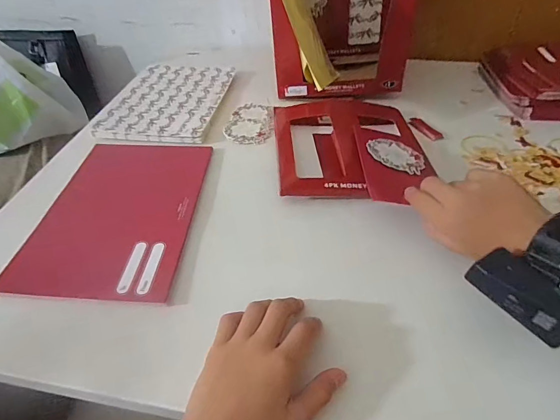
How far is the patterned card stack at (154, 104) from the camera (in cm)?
61.7
